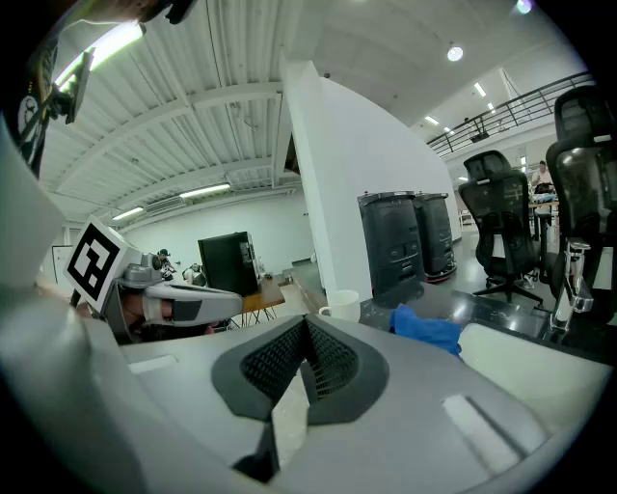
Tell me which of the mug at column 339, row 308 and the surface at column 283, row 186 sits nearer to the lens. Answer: The mug at column 339, row 308, by the look of it.
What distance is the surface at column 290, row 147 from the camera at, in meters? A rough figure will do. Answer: 2.58 meters, roughly.
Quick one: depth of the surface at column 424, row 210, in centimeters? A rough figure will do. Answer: Estimated at 136 centimeters.
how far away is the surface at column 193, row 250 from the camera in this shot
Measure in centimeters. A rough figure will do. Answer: Close to 349 centimeters.
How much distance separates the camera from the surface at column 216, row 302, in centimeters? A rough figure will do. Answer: The camera is 13 centimeters from the surface at column 216, row 302.
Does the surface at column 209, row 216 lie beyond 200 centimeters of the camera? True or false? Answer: true
